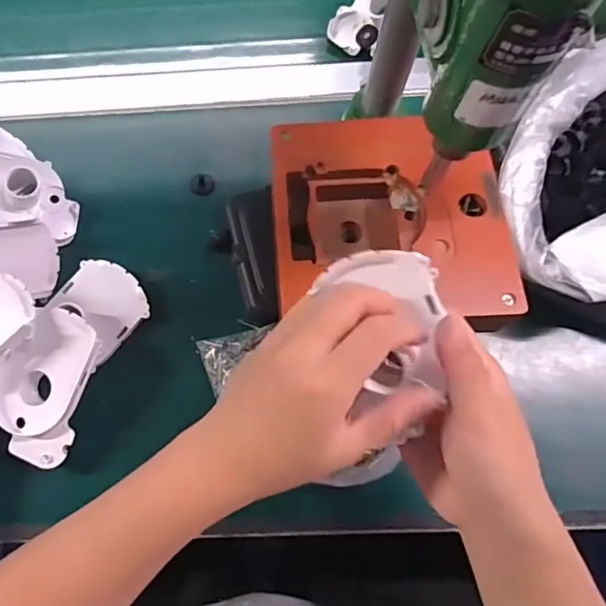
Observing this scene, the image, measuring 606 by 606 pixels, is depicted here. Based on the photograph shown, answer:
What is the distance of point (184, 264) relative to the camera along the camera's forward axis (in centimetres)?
42.0

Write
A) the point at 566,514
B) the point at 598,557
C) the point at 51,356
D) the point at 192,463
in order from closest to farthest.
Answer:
the point at 192,463
the point at 51,356
the point at 566,514
the point at 598,557

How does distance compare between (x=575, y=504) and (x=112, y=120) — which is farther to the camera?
(x=112, y=120)

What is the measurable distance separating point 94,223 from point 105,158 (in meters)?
0.067

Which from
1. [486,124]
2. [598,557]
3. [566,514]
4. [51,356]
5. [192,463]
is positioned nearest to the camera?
[486,124]

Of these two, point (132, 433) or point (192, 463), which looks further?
point (132, 433)

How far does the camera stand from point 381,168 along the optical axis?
0.383 meters

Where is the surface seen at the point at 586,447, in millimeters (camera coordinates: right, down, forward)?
(188, 96, 403)

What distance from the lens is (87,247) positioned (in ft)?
1.344

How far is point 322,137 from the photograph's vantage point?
38.7 cm

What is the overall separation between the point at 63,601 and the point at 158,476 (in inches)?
3.11

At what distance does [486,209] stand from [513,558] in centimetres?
20.6

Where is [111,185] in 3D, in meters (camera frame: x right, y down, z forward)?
(-0.165, -0.101, 0.435)

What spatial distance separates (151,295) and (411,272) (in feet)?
0.685

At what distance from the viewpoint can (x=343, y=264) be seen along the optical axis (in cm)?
29.5

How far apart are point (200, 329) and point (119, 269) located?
7.9 cm

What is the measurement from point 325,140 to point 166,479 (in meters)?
0.251

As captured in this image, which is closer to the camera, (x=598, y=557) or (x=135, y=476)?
(x=135, y=476)

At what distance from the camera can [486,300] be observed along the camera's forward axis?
35.8 cm

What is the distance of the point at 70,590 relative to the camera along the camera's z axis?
0.900ft

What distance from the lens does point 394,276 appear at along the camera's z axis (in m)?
0.288

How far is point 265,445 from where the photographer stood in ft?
0.865

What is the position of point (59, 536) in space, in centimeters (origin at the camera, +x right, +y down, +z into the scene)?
(-13.4, 12.6, 28.5)
